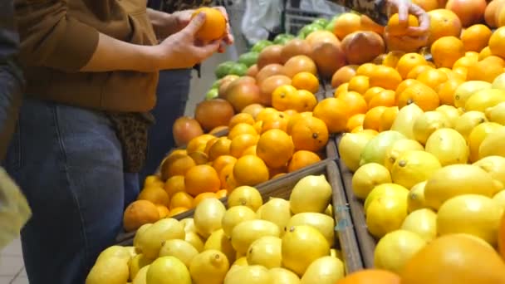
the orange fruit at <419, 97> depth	1.6 metres
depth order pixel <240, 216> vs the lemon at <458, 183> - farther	pixel <240, 216>
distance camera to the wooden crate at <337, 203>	1.3 metres
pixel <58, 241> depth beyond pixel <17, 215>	0.5 metres
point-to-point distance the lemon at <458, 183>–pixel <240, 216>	0.4 metres
